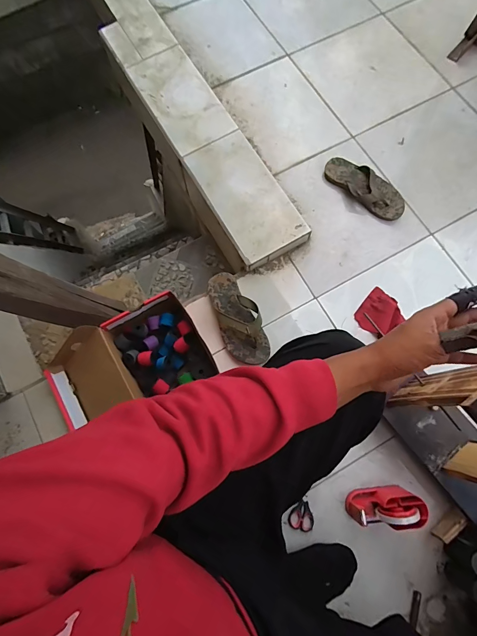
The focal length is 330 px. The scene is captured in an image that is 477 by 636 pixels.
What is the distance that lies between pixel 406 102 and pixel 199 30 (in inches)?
30.45

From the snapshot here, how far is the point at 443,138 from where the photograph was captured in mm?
1059

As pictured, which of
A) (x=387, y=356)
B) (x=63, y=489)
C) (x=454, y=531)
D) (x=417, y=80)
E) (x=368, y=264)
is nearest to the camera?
(x=63, y=489)

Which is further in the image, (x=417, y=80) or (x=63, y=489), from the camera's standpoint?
(x=417, y=80)

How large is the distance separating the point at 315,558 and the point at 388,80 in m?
1.450

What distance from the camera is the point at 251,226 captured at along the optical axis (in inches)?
36.51

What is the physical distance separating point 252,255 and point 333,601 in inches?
33.06

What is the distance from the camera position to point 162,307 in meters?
0.834

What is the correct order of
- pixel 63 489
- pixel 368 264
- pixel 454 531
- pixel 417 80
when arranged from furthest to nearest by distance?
pixel 417 80 > pixel 368 264 > pixel 454 531 > pixel 63 489

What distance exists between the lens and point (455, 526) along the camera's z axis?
0.731m

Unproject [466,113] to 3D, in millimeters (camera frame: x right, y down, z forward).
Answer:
(745, -670, 1077)

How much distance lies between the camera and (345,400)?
0.411 metres

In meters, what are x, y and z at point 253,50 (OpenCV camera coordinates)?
(0.055, -0.951, 1.168)

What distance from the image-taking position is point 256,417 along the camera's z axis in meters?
0.363

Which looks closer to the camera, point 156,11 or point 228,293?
point 228,293

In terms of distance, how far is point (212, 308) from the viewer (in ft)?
2.970

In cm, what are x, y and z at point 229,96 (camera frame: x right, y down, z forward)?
(-3.0, -74.5, 110.8)

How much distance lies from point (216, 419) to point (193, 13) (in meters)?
1.492

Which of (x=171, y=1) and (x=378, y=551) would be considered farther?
(x=171, y=1)

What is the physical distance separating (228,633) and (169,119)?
46.19 inches

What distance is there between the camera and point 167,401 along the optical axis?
0.357 meters

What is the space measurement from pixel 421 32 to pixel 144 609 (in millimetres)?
1690

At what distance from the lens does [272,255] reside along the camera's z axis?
36.50 inches
